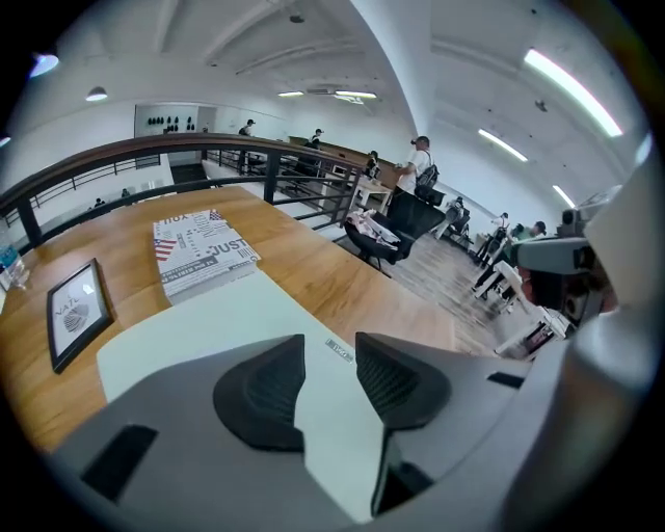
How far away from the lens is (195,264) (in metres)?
0.223

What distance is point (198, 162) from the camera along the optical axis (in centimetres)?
440.3

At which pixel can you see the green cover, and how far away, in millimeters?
(196, 322), 142 millimeters

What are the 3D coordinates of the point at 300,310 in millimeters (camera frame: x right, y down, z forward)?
(-39, 67, 205)

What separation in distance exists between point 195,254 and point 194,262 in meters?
0.024

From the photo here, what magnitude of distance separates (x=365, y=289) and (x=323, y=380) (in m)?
0.243

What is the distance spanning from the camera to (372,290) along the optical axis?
36.7 cm

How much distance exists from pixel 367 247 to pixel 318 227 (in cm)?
77.3

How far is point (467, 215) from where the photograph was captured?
3.785m

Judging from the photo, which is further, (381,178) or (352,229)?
(381,178)

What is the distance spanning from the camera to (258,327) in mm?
167

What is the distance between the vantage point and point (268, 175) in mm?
898

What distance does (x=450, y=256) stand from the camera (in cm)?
330.1

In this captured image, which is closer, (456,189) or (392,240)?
(392,240)

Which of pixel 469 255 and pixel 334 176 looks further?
pixel 469 255

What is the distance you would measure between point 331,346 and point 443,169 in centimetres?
570.7

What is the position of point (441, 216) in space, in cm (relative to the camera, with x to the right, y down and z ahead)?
(107.8, -42.7, 130.2)

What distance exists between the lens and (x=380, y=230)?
4.601ft
